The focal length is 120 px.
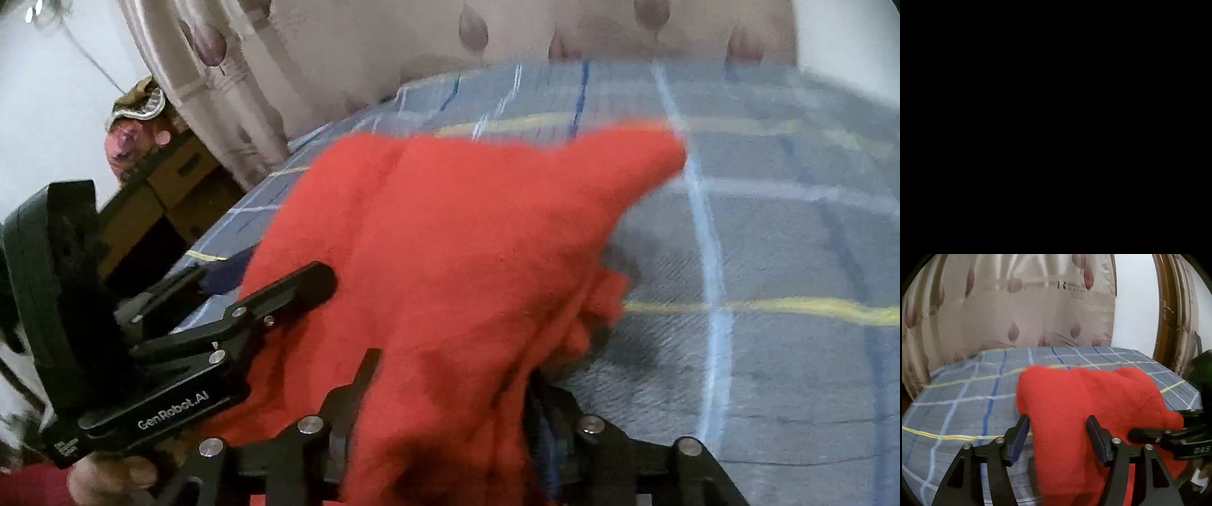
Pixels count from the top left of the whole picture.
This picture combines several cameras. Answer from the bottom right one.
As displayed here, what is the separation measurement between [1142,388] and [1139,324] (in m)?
0.753

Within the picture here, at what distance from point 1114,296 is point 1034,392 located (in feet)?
2.188

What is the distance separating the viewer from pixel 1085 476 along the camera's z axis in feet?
0.264

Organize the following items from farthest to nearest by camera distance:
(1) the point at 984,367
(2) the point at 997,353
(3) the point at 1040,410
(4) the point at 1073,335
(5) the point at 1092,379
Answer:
(4) the point at 1073,335 > (2) the point at 997,353 > (1) the point at 984,367 > (5) the point at 1092,379 > (3) the point at 1040,410

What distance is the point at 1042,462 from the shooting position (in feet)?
0.278

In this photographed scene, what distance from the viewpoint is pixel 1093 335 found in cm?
56.4

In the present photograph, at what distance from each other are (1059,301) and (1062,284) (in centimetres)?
8.5

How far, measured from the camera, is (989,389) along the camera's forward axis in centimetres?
26.5

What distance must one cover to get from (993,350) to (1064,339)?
1.116 feet

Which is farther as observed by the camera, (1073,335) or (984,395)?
(1073,335)

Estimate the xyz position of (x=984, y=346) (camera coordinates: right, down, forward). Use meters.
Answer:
(-0.342, -0.181, 0.465)

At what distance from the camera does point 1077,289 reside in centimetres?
38.5

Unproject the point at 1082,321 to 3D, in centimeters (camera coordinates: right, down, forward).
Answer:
(11.9, -30.0, 49.9)

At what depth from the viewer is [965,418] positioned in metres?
0.176

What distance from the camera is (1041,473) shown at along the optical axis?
0.260 feet

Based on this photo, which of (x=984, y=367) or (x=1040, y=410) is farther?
(x=984, y=367)

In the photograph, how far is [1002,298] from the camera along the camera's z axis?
367mm
